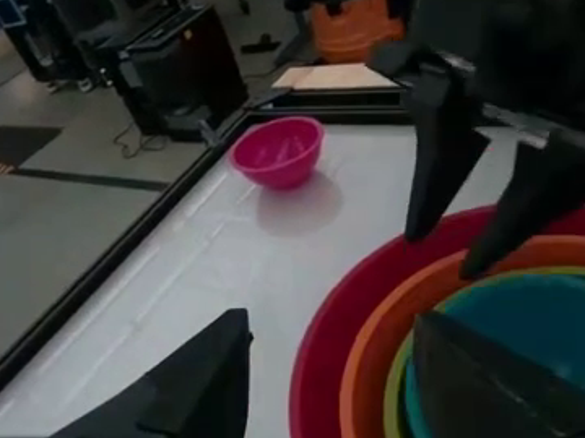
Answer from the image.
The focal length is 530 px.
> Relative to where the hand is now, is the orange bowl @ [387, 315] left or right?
right
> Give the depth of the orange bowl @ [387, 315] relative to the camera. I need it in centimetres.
32.4
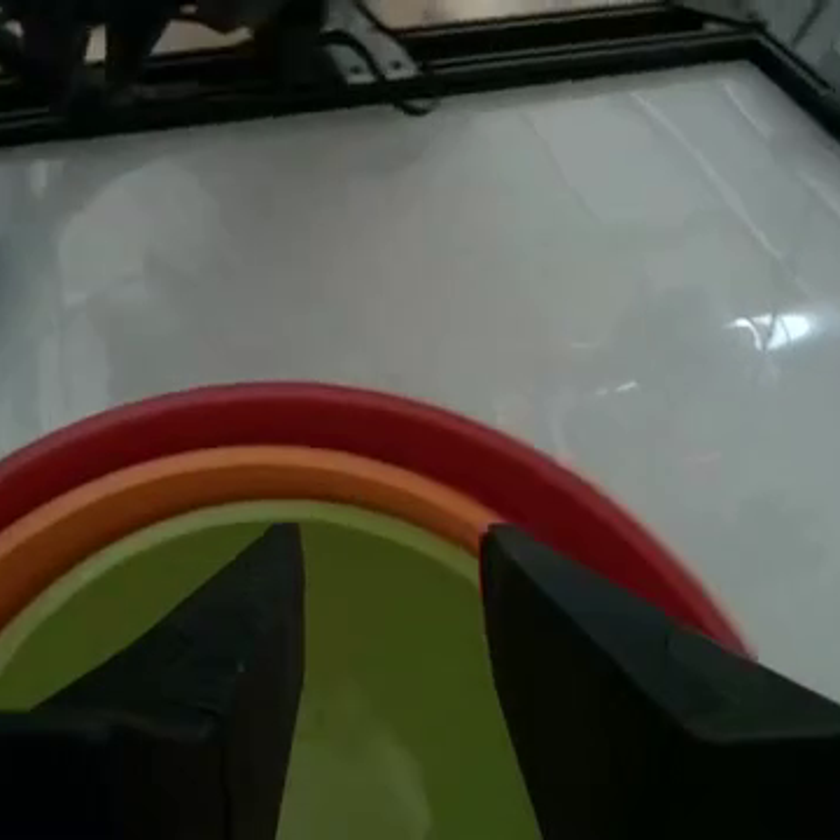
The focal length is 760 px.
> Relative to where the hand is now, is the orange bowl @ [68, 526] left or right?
left
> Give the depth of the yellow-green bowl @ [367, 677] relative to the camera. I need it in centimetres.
25.4
